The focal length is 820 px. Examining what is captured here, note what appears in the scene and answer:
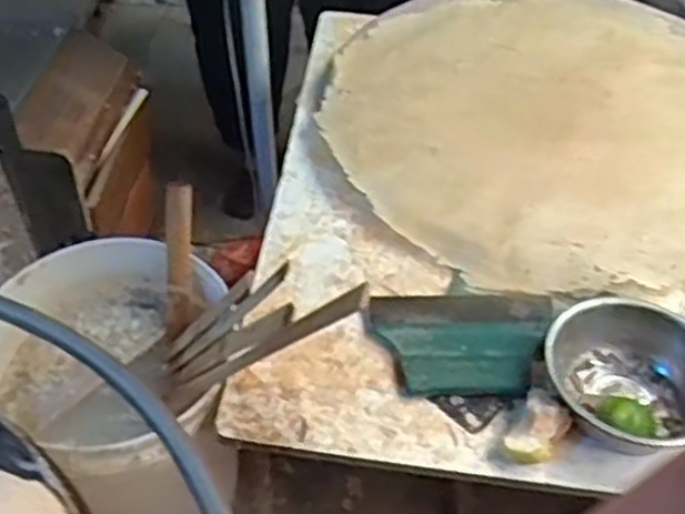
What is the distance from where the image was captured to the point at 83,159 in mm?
1380

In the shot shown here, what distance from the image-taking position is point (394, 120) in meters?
1.10

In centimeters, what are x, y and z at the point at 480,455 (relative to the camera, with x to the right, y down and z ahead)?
(12.9, 18.6, 79.4)

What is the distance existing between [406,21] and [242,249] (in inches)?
27.59

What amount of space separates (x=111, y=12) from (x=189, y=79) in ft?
1.06

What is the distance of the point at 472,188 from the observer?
1.01m

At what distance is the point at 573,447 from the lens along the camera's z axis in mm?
802

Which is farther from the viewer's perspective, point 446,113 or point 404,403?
point 446,113

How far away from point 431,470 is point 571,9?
2.575ft

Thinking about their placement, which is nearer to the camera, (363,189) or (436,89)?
(363,189)

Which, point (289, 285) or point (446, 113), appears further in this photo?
point (446, 113)

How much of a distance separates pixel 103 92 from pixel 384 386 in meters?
0.89

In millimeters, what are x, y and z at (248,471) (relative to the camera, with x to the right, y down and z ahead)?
(-130, 292, 1144)

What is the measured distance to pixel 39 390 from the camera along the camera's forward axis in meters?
0.93

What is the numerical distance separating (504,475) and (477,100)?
0.54 metres

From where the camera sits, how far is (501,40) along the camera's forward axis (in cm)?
124.4

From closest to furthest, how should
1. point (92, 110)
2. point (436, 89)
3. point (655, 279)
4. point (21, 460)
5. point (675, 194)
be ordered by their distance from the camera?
point (21, 460) → point (655, 279) → point (675, 194) → point (436, 89) → point (92, 110)

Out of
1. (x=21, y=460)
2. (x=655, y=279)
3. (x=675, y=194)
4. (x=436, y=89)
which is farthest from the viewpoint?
(x=436, y=89)

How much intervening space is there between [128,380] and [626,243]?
59.2 centimetres

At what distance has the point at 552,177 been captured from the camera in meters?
1.04

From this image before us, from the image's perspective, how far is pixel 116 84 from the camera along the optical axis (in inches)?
58.33

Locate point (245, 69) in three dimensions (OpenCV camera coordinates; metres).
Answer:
(-0.167, -0.324, 1.394)

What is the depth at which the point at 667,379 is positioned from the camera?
849 millimetres
